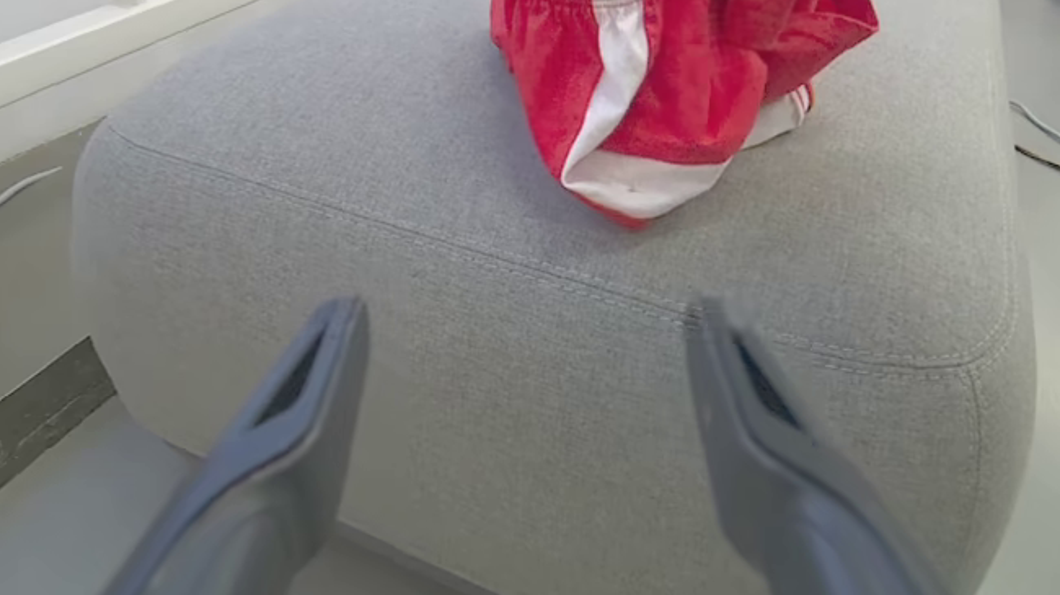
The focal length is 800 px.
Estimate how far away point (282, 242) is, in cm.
39.9
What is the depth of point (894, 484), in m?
0.326
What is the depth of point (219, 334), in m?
0.432
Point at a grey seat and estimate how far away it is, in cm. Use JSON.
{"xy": [313, 171], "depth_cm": 40.4}
